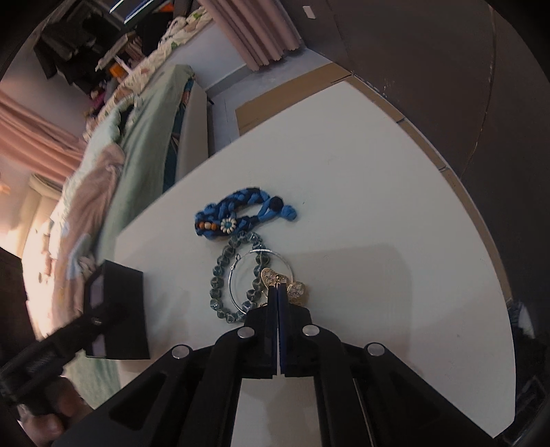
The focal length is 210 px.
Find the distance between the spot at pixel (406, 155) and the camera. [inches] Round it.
5 inches.
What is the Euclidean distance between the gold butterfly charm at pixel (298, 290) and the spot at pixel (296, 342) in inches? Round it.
2 inches.
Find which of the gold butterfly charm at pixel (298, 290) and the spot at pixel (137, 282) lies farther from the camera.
The spot at pixel (137, 282).
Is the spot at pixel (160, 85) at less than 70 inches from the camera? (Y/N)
Y.
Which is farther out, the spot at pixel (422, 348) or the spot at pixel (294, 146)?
The spot at pixel (294, 146).
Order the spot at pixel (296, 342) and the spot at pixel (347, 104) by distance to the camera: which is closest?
The spot at pixel (296, 342).
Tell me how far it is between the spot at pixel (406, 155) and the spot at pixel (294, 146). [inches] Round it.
4 inches.
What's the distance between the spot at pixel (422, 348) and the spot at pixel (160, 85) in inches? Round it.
52 inches.
